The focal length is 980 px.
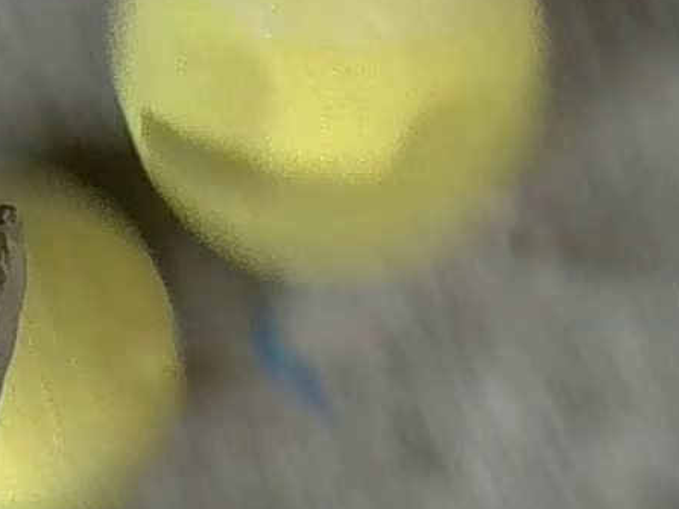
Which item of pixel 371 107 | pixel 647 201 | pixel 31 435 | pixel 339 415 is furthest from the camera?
pixel 339 415

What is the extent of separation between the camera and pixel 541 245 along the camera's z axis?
0.208 meters

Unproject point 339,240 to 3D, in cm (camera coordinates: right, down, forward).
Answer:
(0.0, -0.2, 16.4)

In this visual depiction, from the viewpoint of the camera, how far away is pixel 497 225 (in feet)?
0.681

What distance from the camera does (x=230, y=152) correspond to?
156 mm

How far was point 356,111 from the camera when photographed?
149 millimetres

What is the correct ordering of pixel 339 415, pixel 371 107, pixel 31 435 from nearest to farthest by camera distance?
pixel 371 107 < pixel 31 435 < pixel 339 415

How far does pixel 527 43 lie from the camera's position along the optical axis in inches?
6.10

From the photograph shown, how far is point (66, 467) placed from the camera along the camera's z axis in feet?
0.583

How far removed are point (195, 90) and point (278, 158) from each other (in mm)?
17

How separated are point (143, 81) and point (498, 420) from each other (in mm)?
112

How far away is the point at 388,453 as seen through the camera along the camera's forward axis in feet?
0.743

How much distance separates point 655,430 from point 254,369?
3.53 inches

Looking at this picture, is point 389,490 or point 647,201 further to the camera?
point 389,490

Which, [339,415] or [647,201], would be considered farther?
[339,415]

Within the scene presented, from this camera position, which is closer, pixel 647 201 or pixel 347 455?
pixel 647 201

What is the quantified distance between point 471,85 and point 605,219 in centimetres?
6.8

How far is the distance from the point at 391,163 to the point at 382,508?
4.18 inches

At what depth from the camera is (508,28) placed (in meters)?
0.149

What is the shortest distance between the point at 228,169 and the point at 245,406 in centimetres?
8.4

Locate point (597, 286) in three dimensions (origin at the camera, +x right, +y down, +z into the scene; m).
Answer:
(0.054, 0.007, 0.210)

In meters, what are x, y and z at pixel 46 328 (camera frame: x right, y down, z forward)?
(-0.051, 0.013, 0.166)

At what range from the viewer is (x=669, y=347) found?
0.695ft
